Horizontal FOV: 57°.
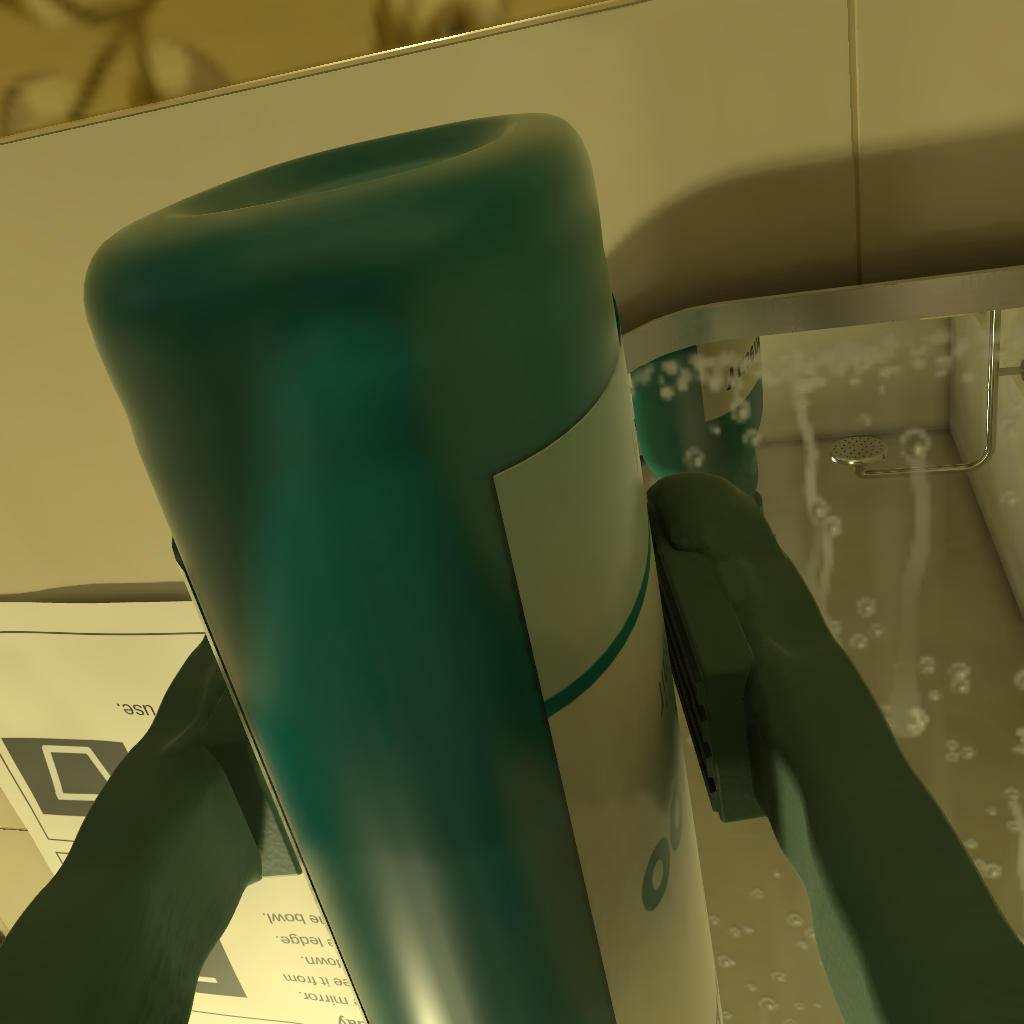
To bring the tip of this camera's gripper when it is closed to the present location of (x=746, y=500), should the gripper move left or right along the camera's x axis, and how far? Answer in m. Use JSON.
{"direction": "right", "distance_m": 0.032}

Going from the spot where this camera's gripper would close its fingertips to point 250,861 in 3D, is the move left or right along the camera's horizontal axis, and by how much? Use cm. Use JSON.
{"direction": "left", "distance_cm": 2.8}

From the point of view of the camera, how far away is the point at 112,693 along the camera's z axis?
0.361 m

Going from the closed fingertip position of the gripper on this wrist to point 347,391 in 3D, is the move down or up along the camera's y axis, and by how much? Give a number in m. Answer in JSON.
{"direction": "up", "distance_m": 0.021}

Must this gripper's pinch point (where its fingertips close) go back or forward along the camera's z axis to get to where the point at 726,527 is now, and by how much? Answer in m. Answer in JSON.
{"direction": "back", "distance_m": 0.018}

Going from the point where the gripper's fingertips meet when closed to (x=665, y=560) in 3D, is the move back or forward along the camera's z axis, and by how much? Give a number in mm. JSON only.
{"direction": "back", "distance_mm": 20}

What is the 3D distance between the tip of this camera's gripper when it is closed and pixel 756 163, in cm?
14.0

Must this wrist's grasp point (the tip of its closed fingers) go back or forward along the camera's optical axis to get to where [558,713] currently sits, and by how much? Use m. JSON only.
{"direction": "back", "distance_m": 0.058}

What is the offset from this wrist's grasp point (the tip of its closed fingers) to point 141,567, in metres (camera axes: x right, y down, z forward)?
(-0.130, 0.007, 0.195)

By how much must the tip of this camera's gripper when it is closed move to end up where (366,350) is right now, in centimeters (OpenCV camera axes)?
(-0.8, -2.3, -7.4)

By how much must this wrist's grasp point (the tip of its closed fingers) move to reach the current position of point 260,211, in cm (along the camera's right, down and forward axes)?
(-1.6, -3.4, -7.0)

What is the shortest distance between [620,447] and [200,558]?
1.43 inches

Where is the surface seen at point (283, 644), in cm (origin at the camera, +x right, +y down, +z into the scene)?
(-1.8, 1.0, 7.2)

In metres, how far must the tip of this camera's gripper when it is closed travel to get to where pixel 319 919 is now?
0.323

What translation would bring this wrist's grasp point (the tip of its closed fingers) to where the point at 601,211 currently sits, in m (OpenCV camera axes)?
(0.024, -0.088, 0.098)

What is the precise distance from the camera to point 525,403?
68 mm

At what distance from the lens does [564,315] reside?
0.233ft

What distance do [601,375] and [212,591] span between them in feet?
0.119

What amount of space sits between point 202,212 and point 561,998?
8.0 cm

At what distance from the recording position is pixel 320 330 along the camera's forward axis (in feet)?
0.197
